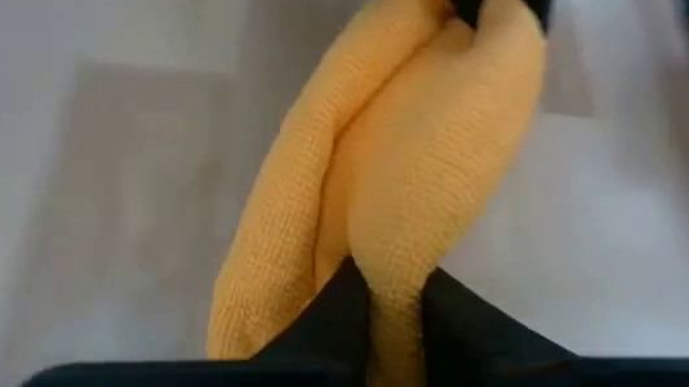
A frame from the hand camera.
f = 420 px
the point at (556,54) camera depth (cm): 14.0
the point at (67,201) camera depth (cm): 10.1
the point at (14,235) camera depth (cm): 9.7
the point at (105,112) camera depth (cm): 11.0
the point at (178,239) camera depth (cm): 10.2
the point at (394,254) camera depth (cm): 8.6
